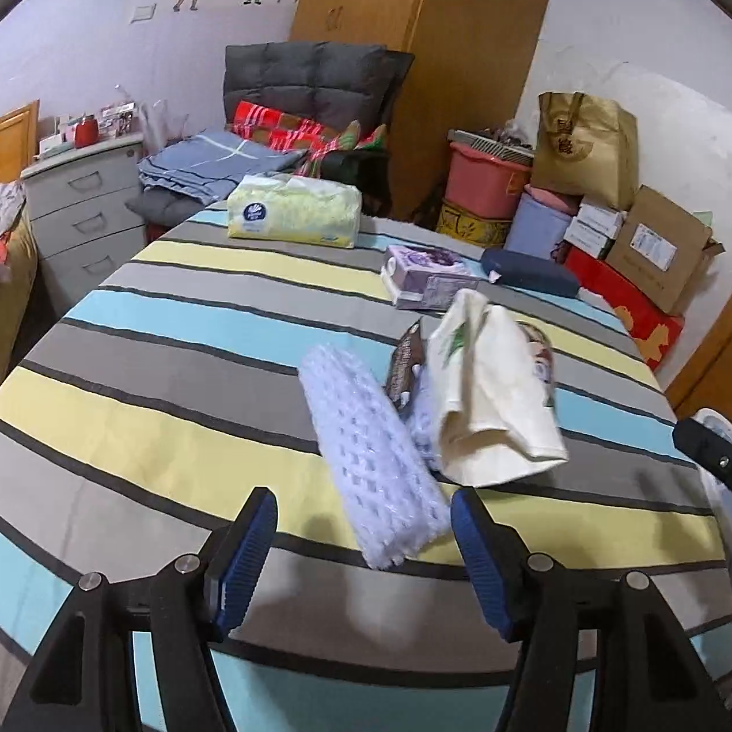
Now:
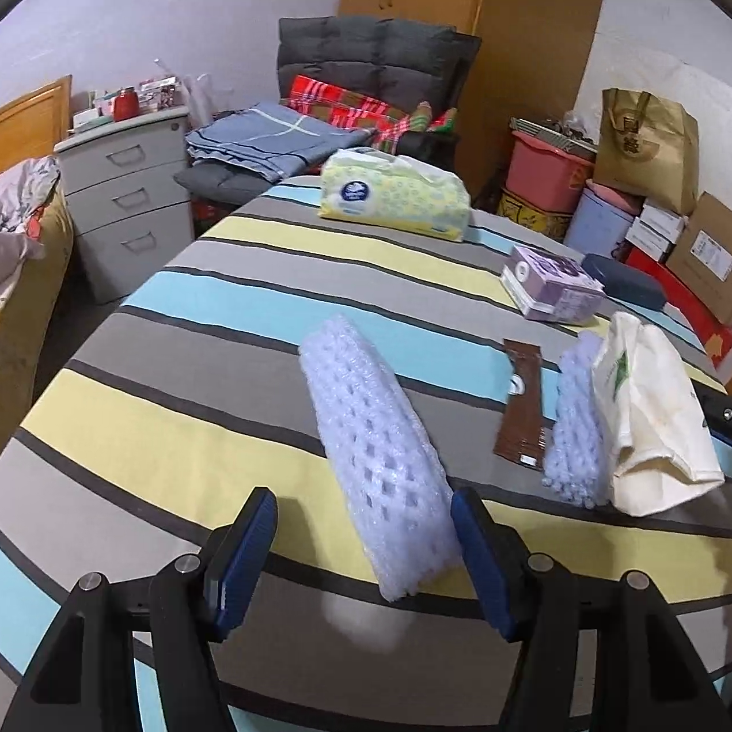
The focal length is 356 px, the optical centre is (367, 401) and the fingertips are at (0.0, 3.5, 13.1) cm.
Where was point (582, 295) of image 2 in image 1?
[452, 281]
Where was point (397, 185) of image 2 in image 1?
[289, 203]
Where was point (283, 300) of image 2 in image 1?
[179, 308]
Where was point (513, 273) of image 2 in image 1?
[386, 269]
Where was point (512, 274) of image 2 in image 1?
[386, 270]
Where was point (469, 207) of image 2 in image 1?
[361, 216]
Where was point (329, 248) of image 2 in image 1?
[228, 263]
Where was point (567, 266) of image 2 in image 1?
[442, 258]
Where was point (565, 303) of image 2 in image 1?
[433, 290]
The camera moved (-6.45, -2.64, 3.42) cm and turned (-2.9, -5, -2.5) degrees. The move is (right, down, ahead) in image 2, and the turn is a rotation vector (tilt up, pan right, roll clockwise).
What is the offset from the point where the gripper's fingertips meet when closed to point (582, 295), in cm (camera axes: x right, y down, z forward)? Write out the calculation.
Same point in image 1: (452, 281)
Lens distortion: too large to triangulate
Depth by eye ≈ 22.1 cm
Right of the camera ≈ 16.0 cm
Down from the camera ≈ -7.9 cm
From the fingertips = (right, down, depth) - fingertips = (16.0, -7.9, 22.1) - (0.0, 3.5, 13.1) = (16.0, -11.4, 9.0) cm
Would the fingertips close on that exact spot? no
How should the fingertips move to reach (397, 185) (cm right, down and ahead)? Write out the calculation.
Same point in image 1: (289, 203)
Lens distortion: too large to triangulate
Depth by eye ≈ 25.8 cm
Right of the camera ≈ 2.5 cm
Down from the camera ≈ -18.1 cm
From the fingertips = (right, down, depth) - fingertips = (2.5, -18.1, 25.8) - (0.0, 3.5, 13.1) = (2.5, -21.6, 12.7) cm
Would the fingertips close on that exact spot? no
